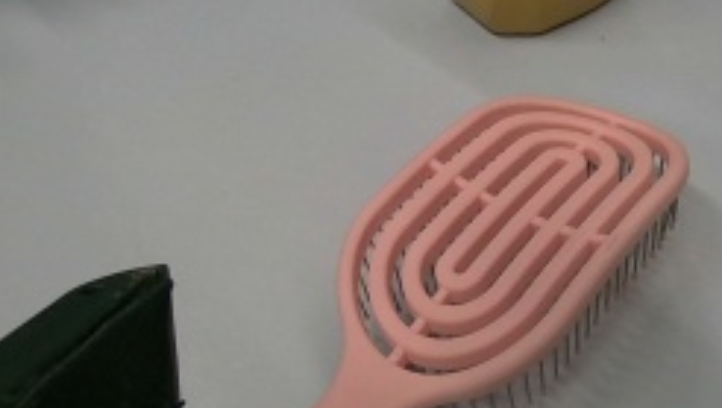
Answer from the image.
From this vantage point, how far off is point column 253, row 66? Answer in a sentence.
From where the picture was taken, point column 253, row 66 is about 31.2 cm away.
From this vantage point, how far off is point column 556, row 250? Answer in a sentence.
From where the picture was taken, point column 556, row 250 is about 16.8 cm away.
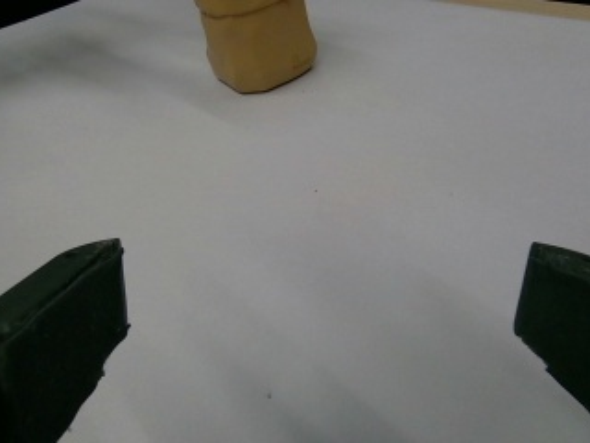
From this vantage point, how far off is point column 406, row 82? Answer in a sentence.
From where the picture was taken, point column 406, row 82 is about 28.4 cm away.
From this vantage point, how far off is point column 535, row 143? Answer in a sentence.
From where the picture was taken, point column 535, row 143 is about 22.3 cm away.
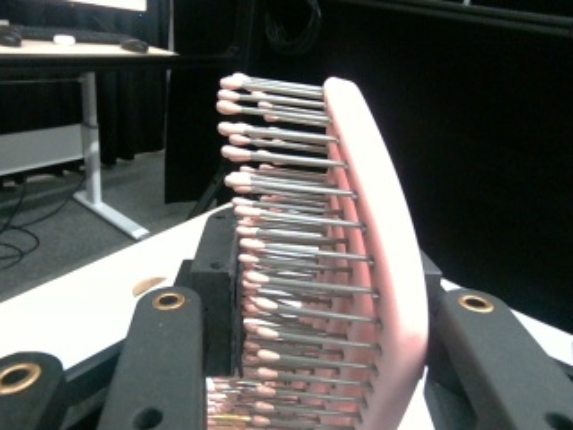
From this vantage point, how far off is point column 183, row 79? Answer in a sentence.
From where the picture was taken, point column 183, row 79 is about 146.8 cm away.
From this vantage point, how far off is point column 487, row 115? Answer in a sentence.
From where the picture was taken, point column 487, row 115 is about 113.8 cm away.
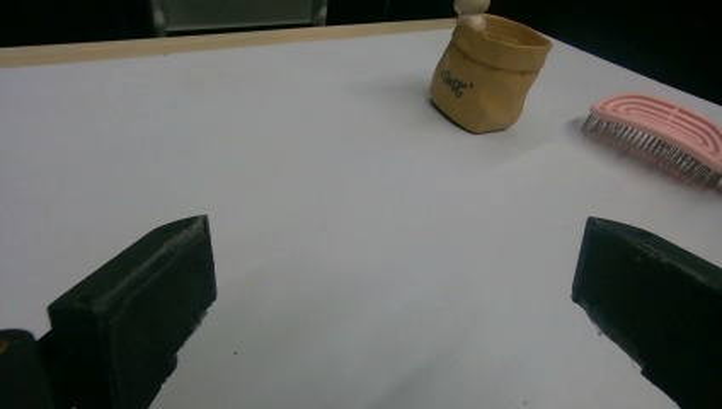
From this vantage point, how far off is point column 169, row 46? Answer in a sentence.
From where the picture was taken, point column 169, row 46 is about 34.8 cm away.
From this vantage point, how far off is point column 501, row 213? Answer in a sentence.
From where the picture was taken, point column 501, row 213 is about 24.8 cm away.
